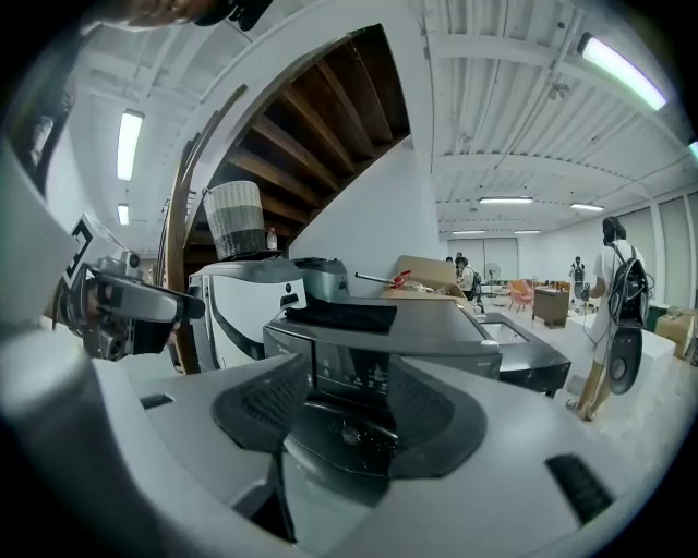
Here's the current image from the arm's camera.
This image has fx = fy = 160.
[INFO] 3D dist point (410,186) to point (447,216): 3.62 m
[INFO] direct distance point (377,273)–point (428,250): 0.62 m
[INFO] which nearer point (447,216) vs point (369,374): point (369,374)
